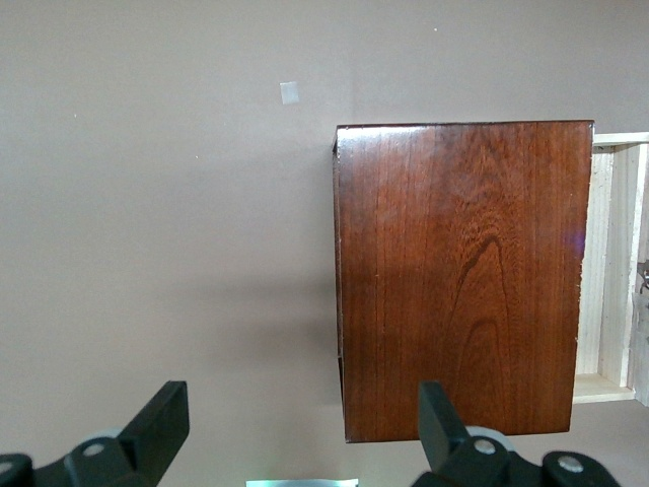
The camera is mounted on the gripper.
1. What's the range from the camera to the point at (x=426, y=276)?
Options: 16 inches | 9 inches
16 inches
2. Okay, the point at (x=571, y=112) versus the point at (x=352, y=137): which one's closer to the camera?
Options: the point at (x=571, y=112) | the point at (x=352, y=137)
the point at (x=352, y=137)
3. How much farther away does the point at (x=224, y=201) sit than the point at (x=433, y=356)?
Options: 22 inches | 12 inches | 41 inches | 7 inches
7 inches
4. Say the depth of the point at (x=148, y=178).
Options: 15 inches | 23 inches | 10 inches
23 inches
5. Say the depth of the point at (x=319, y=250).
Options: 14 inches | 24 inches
24 inches
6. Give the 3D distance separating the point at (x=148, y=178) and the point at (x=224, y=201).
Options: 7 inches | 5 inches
5 inches
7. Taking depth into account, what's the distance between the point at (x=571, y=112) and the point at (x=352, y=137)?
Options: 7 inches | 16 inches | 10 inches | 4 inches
16 inches
